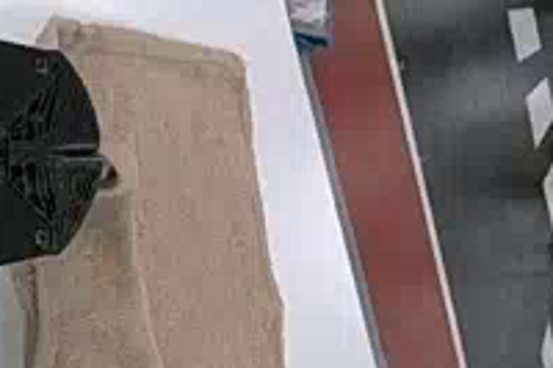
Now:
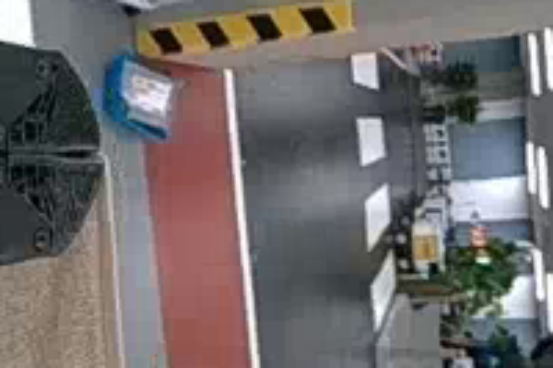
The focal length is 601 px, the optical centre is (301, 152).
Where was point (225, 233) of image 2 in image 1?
[393, 138]
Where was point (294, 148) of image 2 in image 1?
[447, 48]
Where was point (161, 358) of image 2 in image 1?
[354, 255]
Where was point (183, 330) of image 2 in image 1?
[369, 230]
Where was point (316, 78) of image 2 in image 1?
out of view
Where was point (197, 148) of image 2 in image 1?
[356, 57]
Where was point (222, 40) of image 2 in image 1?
out of view
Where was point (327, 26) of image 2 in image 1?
out of view
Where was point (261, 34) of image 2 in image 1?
out of view
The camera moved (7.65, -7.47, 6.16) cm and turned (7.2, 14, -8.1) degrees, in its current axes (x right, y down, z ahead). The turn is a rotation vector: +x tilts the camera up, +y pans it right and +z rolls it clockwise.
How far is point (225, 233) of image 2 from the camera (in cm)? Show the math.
Match in image 1: (393, 138)
Lens distortion: small
With the camera's turn undone = (393, 138) rotated by (-7.2, -14, 8.1) degrees = (241, 216)
Shift in y = 216 - 233 = -17 px
Pixels from centre = 216 - 152 = 64 px
Depth = (focal length * move down - pixels from centre * move ahead) / shift = (601 * (-7.47) - 64 * 6.16) / (-17) = (-4489.47 - 394.24) / (-17) = -4883.71 / (-17) = 287.3 cm
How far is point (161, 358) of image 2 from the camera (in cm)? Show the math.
Match in image 1: (354, 255)
Lens distortion: small
With the camera's turn undone = (354, 255) rotated by (-7.2, -14, 8.1) degrees = (185, 333)
Shift in y = 333 - 358 = -25 px
Pixels from centre = 333 - 152 = 181 px
Depth = (focal length * move down - pixels from centre * move ahead) / shift = (601 * (-7.47) - 181 * 6.16) / (-25) = (-4489.47 - 1114.96) / (-25) = -5604.43 / (-25) = 224.2 cm
